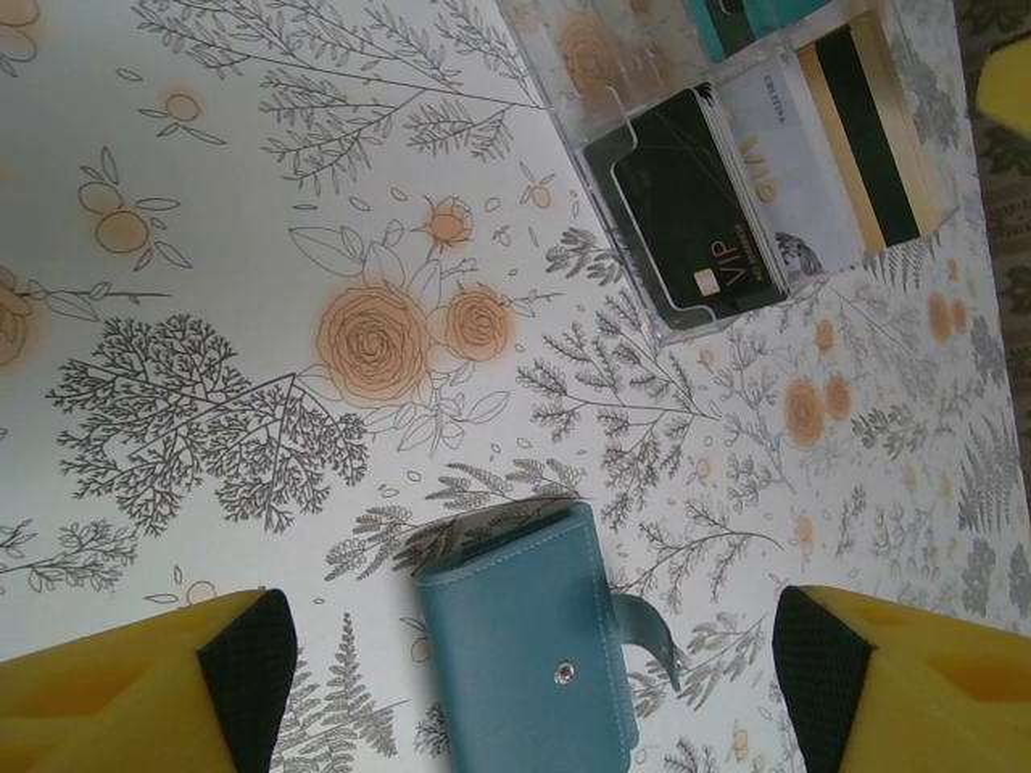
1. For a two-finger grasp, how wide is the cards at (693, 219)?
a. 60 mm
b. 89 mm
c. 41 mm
a
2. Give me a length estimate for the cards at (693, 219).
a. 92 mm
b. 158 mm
a
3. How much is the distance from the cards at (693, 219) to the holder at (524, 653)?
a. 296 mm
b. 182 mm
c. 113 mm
b
